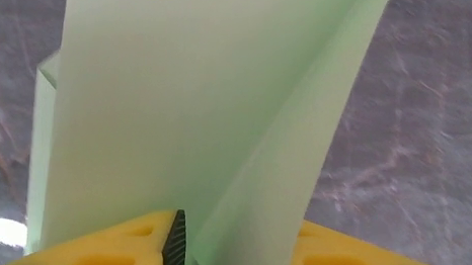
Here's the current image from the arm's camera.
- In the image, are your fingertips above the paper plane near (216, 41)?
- no
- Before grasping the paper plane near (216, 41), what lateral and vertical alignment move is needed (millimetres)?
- 1 millimetre left, 34 millimetres up
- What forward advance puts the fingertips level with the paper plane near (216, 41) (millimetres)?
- 33 millimetres
